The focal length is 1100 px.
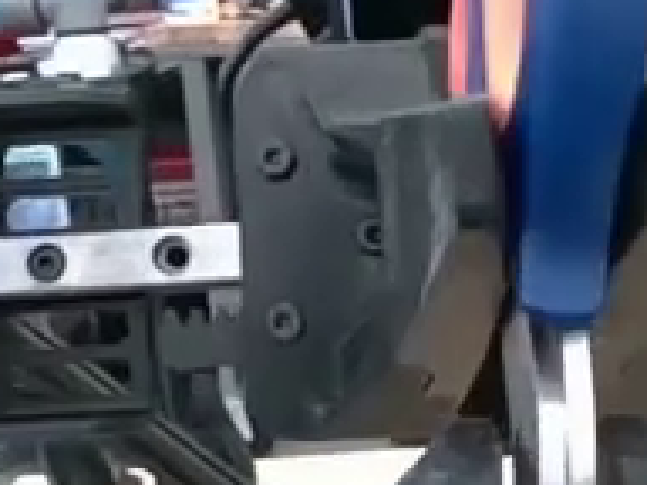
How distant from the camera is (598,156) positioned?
8.3 centimetres

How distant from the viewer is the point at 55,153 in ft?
0.567

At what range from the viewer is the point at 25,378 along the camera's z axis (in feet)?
0.552

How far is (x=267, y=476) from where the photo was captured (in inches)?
27.75

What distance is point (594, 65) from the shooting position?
3.15 inches

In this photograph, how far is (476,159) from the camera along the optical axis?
0.306 ft

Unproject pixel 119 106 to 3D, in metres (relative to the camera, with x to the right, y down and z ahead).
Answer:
(-0.031, -0.021, 0.173)

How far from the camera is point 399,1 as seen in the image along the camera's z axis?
0.200m

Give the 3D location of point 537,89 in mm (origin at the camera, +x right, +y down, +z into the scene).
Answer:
(16, -12, 82)

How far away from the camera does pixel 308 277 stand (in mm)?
160

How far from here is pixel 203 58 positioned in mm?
2407
